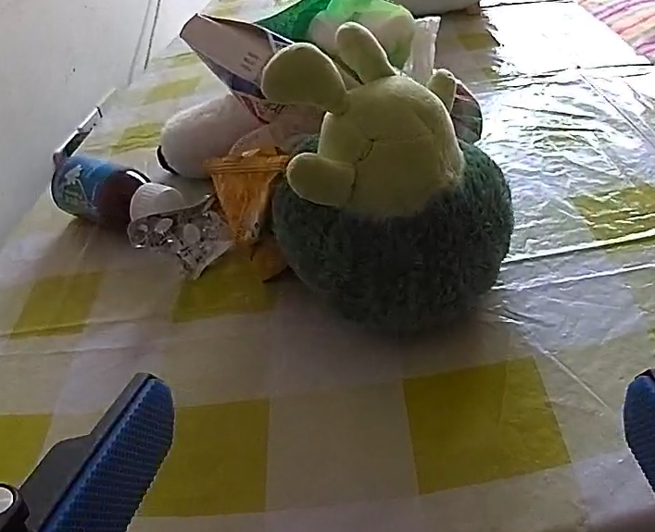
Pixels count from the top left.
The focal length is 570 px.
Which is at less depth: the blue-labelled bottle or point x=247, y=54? Point x=247, y=54
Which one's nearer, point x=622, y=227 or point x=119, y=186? Point x=622, y=227
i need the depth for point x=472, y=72 48.2cm
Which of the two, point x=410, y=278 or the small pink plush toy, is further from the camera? No small pink plush toy in this image
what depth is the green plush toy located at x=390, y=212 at 22.0cm
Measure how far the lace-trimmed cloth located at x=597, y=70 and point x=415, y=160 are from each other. No lace-trimmed cloth in this image
